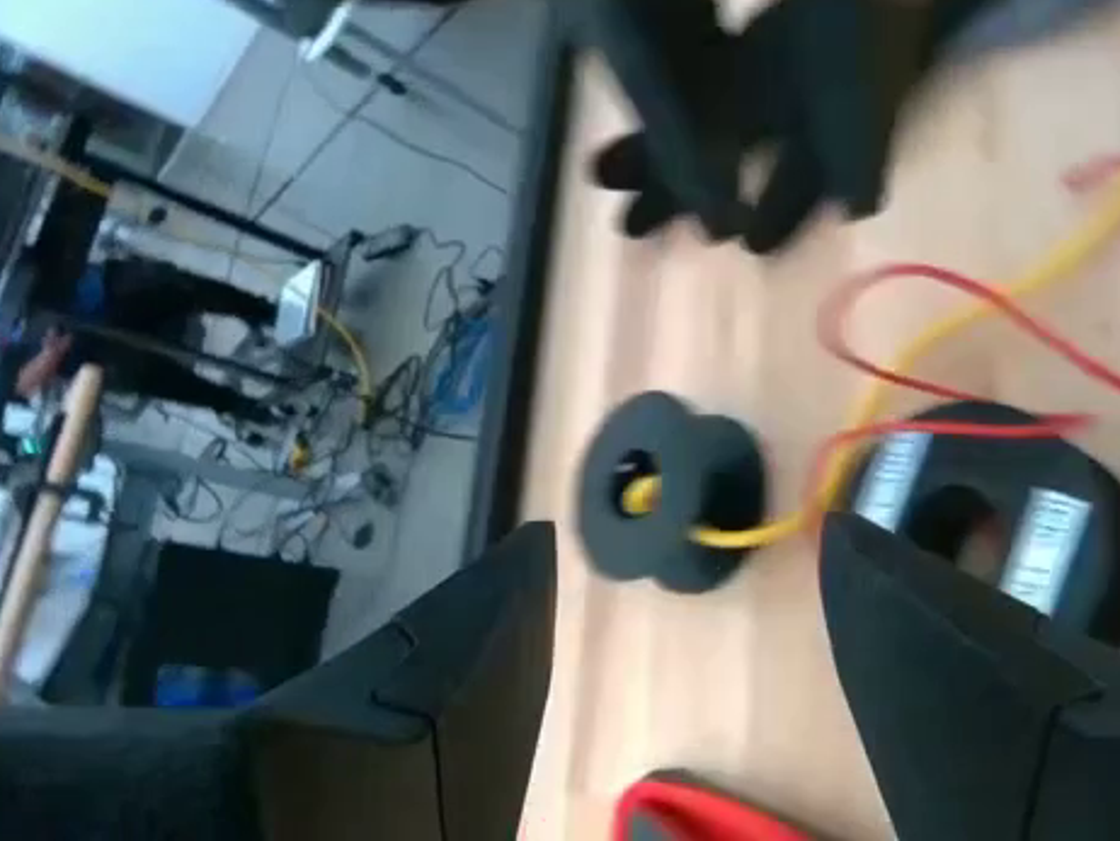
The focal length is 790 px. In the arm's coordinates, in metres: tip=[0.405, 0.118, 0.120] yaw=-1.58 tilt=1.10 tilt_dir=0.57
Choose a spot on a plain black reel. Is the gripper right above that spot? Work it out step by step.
Plain black reel: pixel (672, 493)
Spot straight below the gripper: (1075, 665)
Error right in the image ~ -0.098 m
Error up in the image ~ 0.065 m
Image right, in the arm's axes = (cos(yaw), sin(yaw)) = (cos(-1.58), sin(-1.58)) = (-0.009, -1.000)
Image up, in the arm's axes = (-sin(yaw), cos(yaw)) = (1.000, -0.009)
Move = error right * image right + error up * image up = -0.098 * (-0.009, -1.000) + 0.065 * (1.000, -0.009) = (0.066, 0.097) m
New position = tip + move = (0.405, 0.118) + (0.066, 0.097) = (0.471, 0.215) m
Length of the move = sqrt(0.066**2 + 0.097**2) = 0.117 m
Lined up (within 0.02 m)? 0.117 >= 0.02, so no
